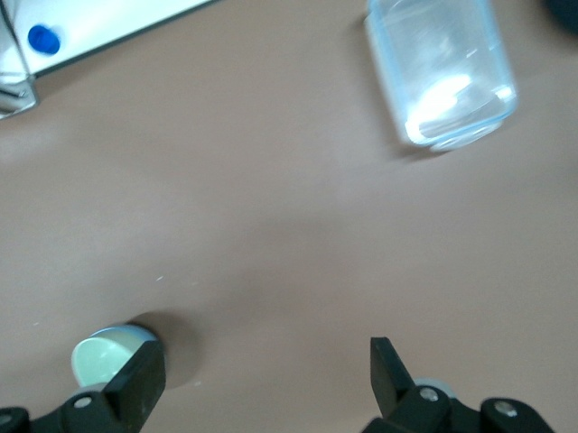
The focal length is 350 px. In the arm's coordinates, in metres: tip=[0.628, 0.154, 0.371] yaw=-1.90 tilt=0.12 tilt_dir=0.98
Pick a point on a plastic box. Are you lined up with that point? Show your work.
Plastic box: pixel (441, 70)
Where the gripper would land: (311, 236)
Offset right in the picture: about 0.176 m
Offset up in the picture: about 0.229 m
Picture right, in the arm's axes = (cos(yaw), sin(yaw)) = (cos(-1.90), sin(-1.90)) = (-0.323, -0.946)
Picture up, in the arm's axes = (-sin(yaw), cos(yaw)) = (0.946, -0.323)
Move = offset right * picture right + offset up * picture up = 0.176 * (-0.323, -0.946) + 0.229 * (0.946, -0.323) = (0.160, -0.240) m
New position = tip + move = (0.628, 0.154) + (0.160, -0.240) = (0.788, -0.086) m
Length of the move = sqrt(0.160^2 + (-0.240)^2) = 0.288 m
Lined up (within 0.02 m)? 0.288 >= 0.02, so no
